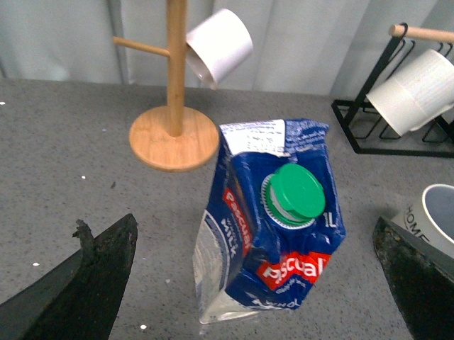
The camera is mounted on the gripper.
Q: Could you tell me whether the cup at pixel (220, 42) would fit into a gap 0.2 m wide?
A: Yes.
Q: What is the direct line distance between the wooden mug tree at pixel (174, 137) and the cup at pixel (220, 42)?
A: 0.148 m.
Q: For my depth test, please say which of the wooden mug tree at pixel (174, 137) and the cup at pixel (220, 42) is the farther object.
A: The wooden mug tree.
